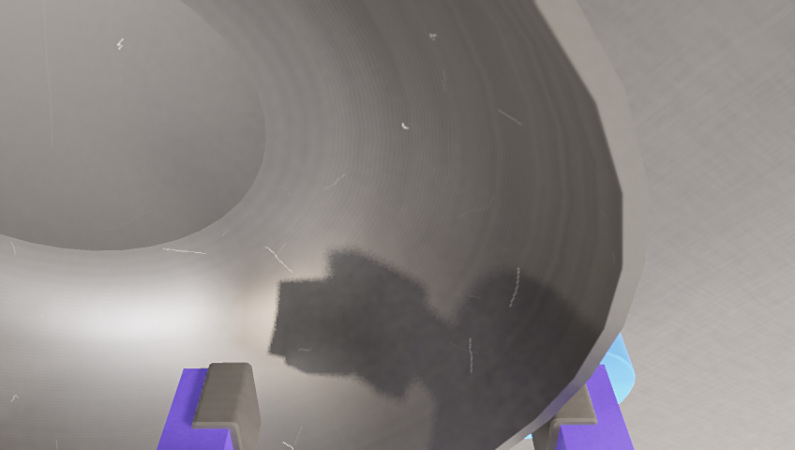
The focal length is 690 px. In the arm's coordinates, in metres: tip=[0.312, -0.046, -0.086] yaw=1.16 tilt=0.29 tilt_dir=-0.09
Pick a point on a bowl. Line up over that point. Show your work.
Bowl: at (310, 217)
Where the gripper would land: (392, 368)
Error right in the picture ≈ -0.015 m
Error up in the picture ≈ 0.025 m
Picture right, in the arm's axes = (cos(yaw), sin(yaw)) = (cos(1.16), sin(1.16)) = (0.399, 0.917)
Picture up, in the arm's axes = (-sin(yaw), cos(yaw)) = (-0.917, 0.399)
Move = error right × picture right + error up × picture up = -0.015 × (0.399, 0.917) + 0.025 × (-0.917, 0.399) = (-0.029, -0.004) m
Goal = tip + move = (0.312, -0.046) + (-0.029, -0.004) = (0.283, -0.050) m
Length of the move = √((-0.029)² + (-0.004)²) = 0.029 m
Lined up already (within 0.02 m)? 0.029 ≥ 0.02, so no
